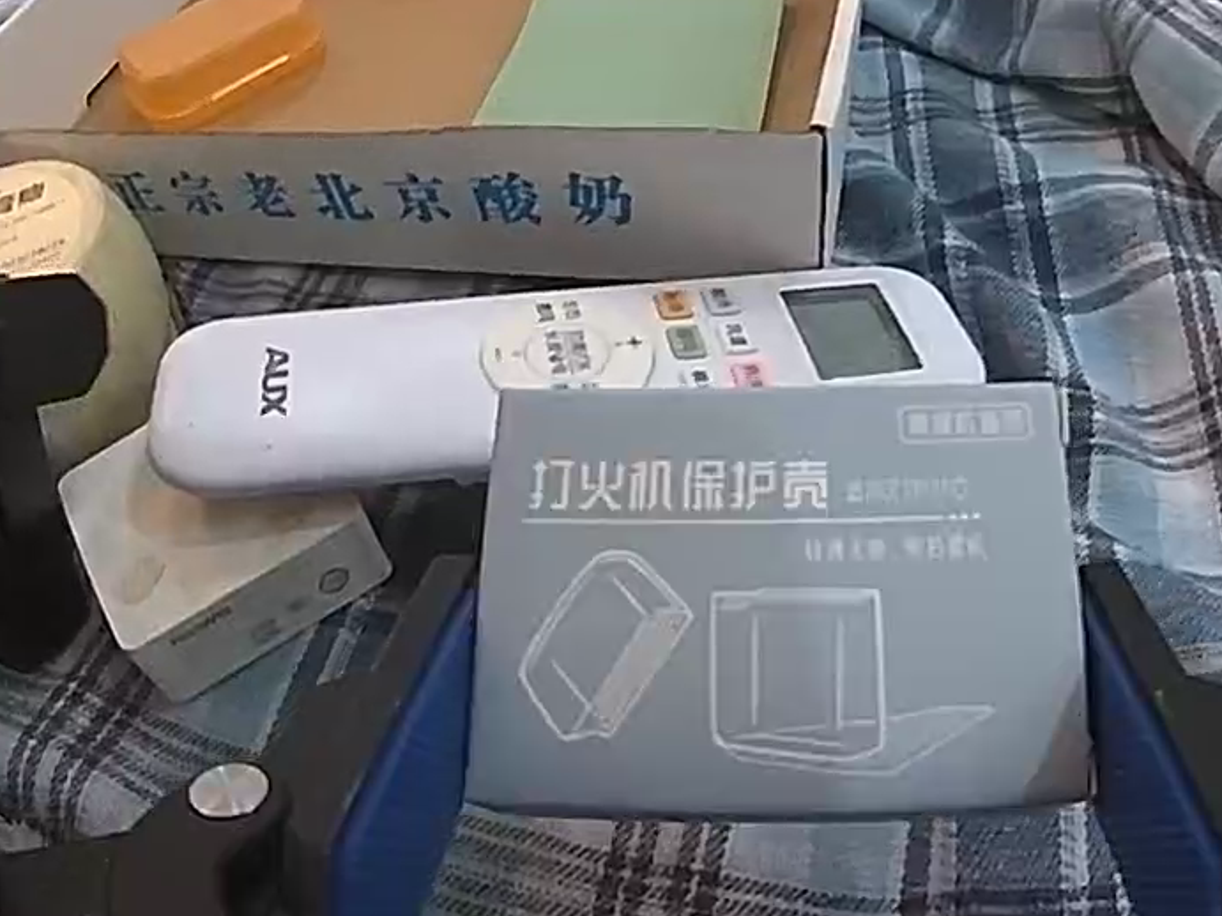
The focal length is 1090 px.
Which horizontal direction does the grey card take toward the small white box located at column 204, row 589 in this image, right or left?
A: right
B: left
B
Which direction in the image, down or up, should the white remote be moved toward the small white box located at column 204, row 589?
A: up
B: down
B
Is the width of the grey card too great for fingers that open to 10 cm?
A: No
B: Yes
A
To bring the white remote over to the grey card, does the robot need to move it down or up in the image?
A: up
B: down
B
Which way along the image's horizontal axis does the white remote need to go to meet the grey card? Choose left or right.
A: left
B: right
B
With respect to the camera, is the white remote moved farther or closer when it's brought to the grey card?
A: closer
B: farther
A
